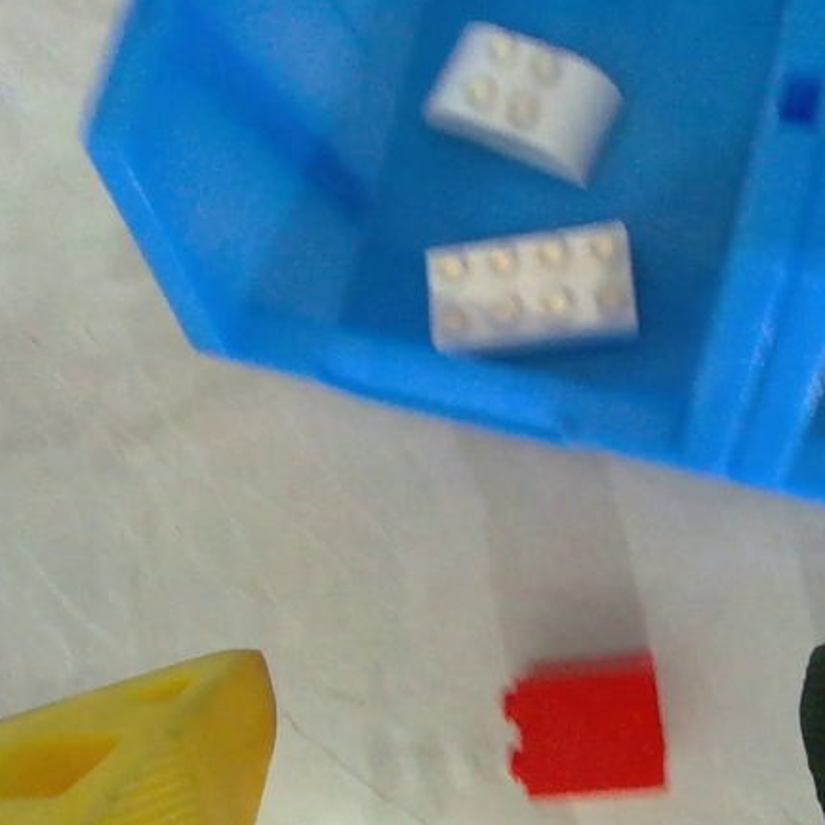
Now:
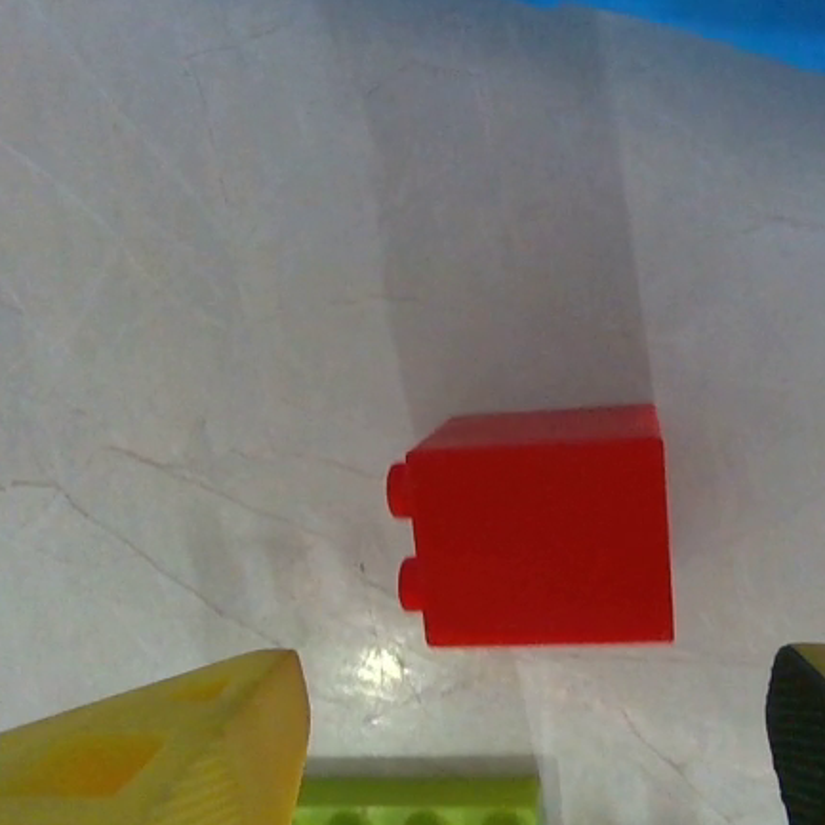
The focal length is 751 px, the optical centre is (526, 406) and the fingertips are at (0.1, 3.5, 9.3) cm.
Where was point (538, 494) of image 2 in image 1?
[587, 705]
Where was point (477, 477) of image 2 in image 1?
[553, 697]
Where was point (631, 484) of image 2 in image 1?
[637, 696]
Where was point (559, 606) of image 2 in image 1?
[601, 768]
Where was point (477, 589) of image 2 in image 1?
[555, 761]
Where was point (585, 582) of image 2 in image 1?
[615, 752]
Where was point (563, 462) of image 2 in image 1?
[599, 686]
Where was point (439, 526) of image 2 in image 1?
[532, 726]
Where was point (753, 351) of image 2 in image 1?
[706, 617]
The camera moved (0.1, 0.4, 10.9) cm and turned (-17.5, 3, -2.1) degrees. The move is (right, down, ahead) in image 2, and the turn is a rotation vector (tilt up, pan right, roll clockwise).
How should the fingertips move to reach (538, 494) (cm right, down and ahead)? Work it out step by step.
In image 1: (587, 705)
Lens distortion: small, but there's too little parallax to triangulate reliably
Depth ≈ 11.0 cm
Right of the camera = (x - centre x) · depth / focal length = (538 - 526) · 11.0 / 751 = 0.2 cm
Down from the camera = (y - centre y) · depth / focal length = (494 - 406) · 11.0 / 751 = 1.3 cm
From the fingertips = (right, down, depth) - fingertips = (0.2, 1.3, 11.0) - (0.1, 3.5, 9.3) = (0.1, -2.2, 1.7) cm
Would the fingertips close on that exact spot? no
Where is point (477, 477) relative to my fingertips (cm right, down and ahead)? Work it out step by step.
In image 1: (553, 697)
Lens distortion: small, but there's too little parallax to triangulate reliably
Depth ≈ 11.1 cm
Right of the camera = (x - centre x) · depth / focal length = (477 - 526) · 11.1 / 751 = -0.7 cm
Down from the camera = (y - centre y) · depth / focal length = (477 - 406) · 11.1 / 751 = 1.0 cm
From the fingertips = (right, down, depth) - fingertips = (-0.7, 1.0, 11.1) - (0.1, 3.5, 9.3) = (-0.8, -2.5, 1.8) cm
Would the fingertips close on that exact spot? no
